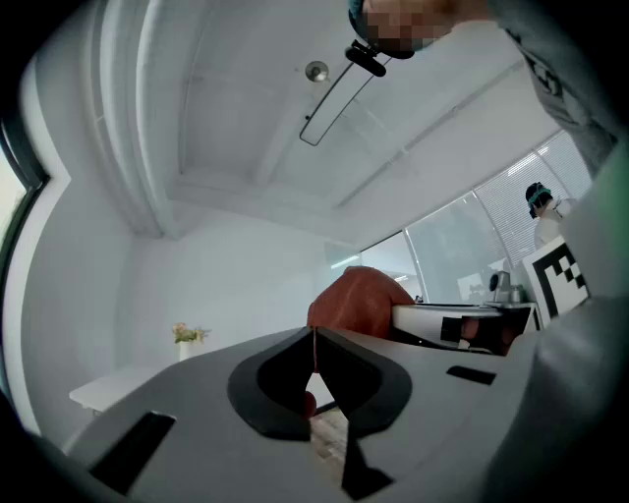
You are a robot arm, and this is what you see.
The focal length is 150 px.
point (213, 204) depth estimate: 63 inches
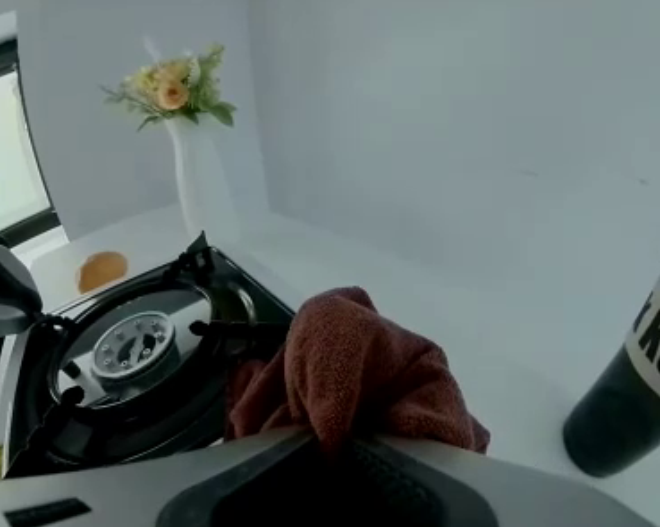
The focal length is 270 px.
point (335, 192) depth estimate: 44 inches
